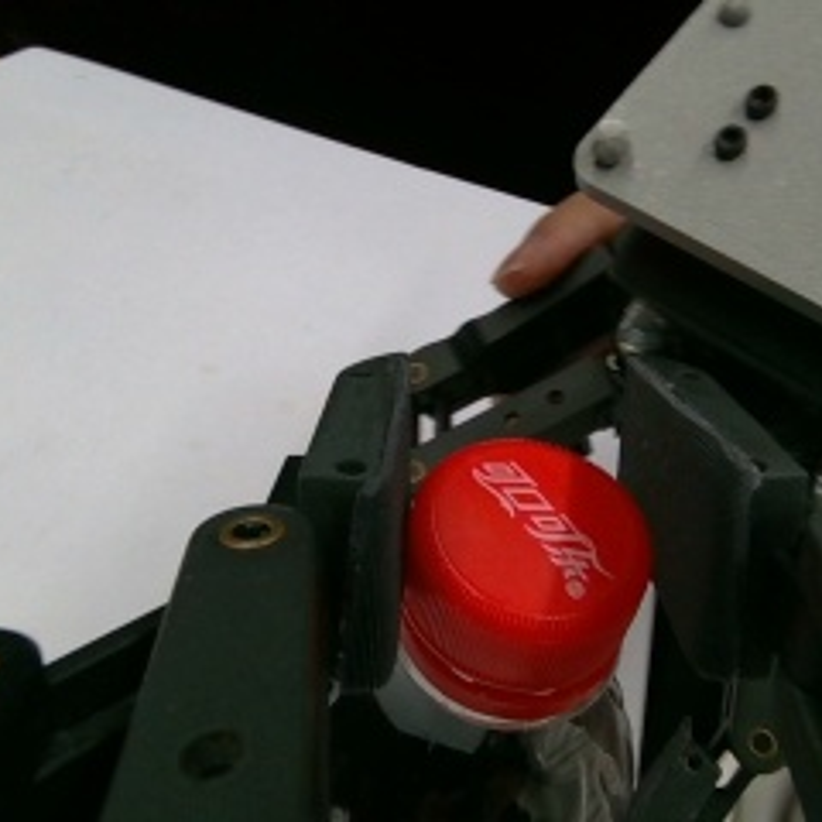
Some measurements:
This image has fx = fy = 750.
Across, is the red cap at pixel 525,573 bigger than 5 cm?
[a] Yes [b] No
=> [b]
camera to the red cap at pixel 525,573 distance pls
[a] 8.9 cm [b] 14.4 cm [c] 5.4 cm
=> [a]
